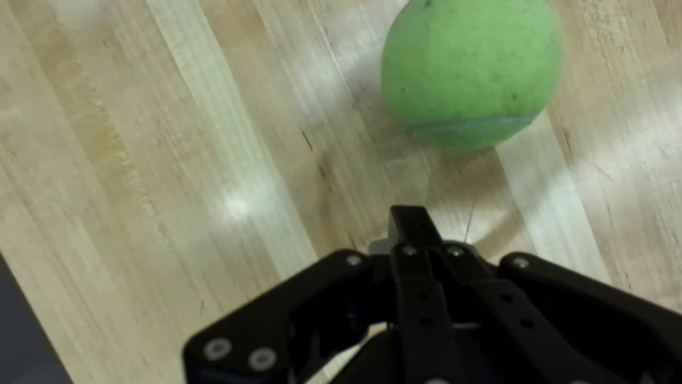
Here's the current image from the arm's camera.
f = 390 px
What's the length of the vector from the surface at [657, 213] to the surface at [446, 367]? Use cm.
17.2 cm
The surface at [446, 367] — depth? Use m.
0.071 m
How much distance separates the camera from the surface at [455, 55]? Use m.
0.124 m
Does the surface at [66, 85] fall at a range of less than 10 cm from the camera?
no
